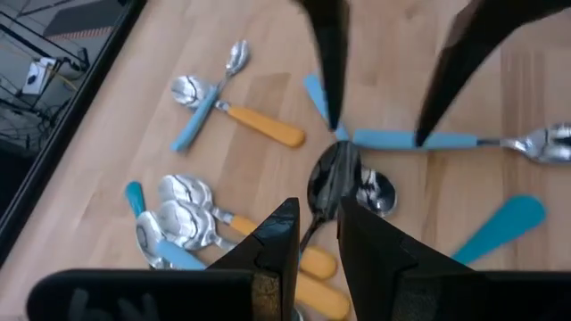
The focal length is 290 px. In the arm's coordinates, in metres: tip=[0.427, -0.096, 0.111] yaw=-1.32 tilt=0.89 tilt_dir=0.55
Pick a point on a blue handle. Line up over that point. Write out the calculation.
Blue handle: at (520, 215)
Where the gripper would land: (359, 262)
Offset right in the picture ≈ 0.103 m
Offset up in the picture ≈ 0.021 m
Picture right, in the arm's axes = (cos(yaw), sin(yaw)) = (cos(-1.32), sin(-1.32)) = (0.248, -0.969)
Picture up, in the arm's axes = (-sin(yaw), cos(yaw)) = (0.969, 0.248)
Move = offset right · picture right + offset up · picture up = 0.103 · (0.248, -0.969) + 0.021 · (0.969, 0.248) = (0.046, -0.095) m
Goal = tip + move = (0.427, -0.096) + (0.046, -0.095) = (0.473, -0.191) m
Distance to move = √(0.046² + (-0.095)²) = 0.106 m
Lined up to begin with (within 0.02 m)? 0.106 ≥ 0.02, so no
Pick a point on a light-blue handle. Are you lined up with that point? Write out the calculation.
Light-blue handle: at (369, 138)
Where the gripper would land: (359, 262)
Offset right in the picture ≈ 0.020 m
Offset up in the picture ≈ 0.094 m
Picture right, in the arm's axes = (cos(yaw), sin(yaw)) = (cos(-1.32), sin(-1.32)) = (0.248, -0.969)
Picture up, in the arm's axes = (-sin(yaw), cos(yaw)) = (0.969, 0.248)
Move = offset right · picture right + offset up · picture up = 0.020 · (0.248, -0.969) + 0.094 · (0.969, 0.248) = (0.096, 0.004) m
Goal = tip + move = (0.427, -0.096) + (0.096, 0.004) = (0.523, -0.092) m
Distance to move = √(0.096² + 0.004²) = 0.096 m
Lined up (within 0.02 m)? 0.096 ≥ 0.02, so no
